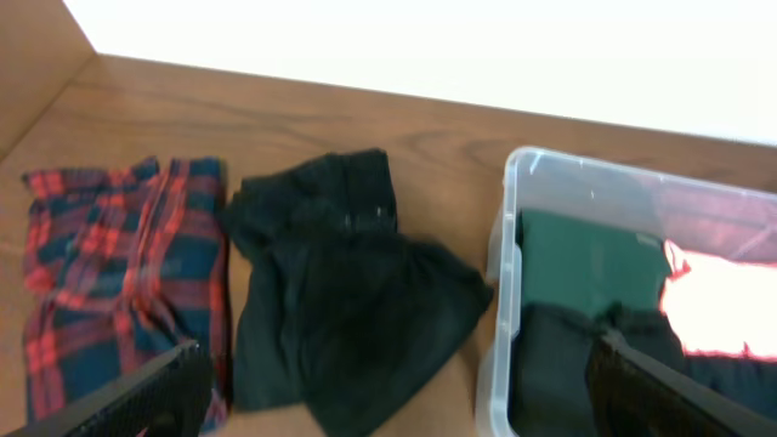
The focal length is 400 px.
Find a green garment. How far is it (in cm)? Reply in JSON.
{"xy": [595, 265], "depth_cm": 40.0}
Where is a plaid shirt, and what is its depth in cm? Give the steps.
Position in the image: (125, 254)
Edges: (37, 296), (225, 293)
Size in pixels = √((225 − 37)² + (296 − 293)²) = 188 px
Actual size ≈ 18.1 cm
Distance from the camera = focal length × actual size / size in pixels = 400 × 18.1 / 188 = 38.5 cm
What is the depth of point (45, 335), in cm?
37.0
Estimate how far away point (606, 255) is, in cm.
40.6
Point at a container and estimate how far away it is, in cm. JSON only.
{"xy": [716, 217], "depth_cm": 40.8}
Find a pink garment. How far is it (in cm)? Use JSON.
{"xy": [719, 299], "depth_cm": 39.9}
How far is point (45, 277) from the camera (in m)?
0.394
